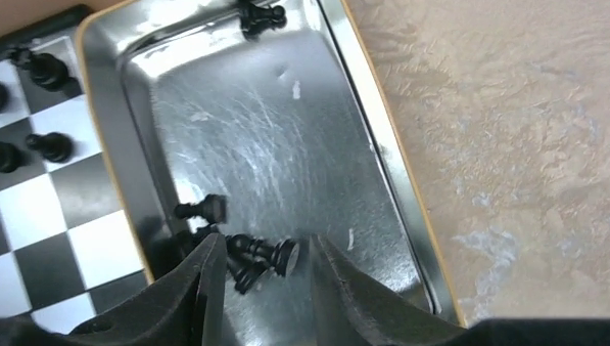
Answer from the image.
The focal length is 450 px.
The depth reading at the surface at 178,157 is 23.1 cm.
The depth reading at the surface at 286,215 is 22.8 cm.
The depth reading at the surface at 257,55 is 23.7 cm.
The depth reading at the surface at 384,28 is 24.0 cm.
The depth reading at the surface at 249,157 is 23.1 cm.
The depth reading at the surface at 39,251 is 21.3 cm.
